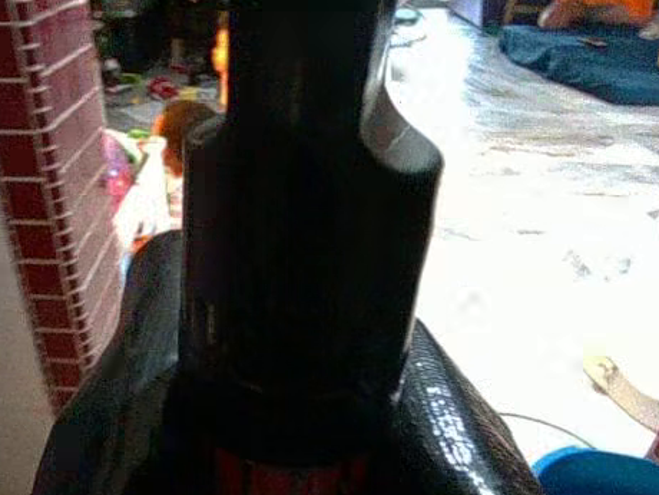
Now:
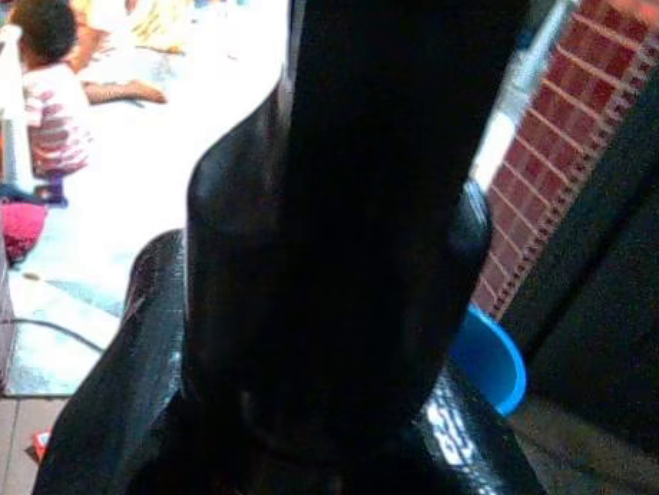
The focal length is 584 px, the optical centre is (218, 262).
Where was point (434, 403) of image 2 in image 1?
on the gripper
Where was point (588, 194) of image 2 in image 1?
out of view
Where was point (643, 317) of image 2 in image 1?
out of view
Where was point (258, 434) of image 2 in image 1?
on the gripper
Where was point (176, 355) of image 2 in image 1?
on the gripper
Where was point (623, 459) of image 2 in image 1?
out of view
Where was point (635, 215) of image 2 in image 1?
out of view
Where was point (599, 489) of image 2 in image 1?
out of view
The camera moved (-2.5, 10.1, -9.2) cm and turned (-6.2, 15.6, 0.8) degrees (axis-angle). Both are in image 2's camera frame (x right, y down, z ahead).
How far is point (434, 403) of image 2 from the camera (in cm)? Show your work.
In image 1: it moves with the camera, so can't triangulate
Estimated depth ≈ 6.3 cm
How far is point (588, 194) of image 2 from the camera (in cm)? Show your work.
In image 1: out of view, so can't triangulate
Estimated depth ≈ 86.6 cm
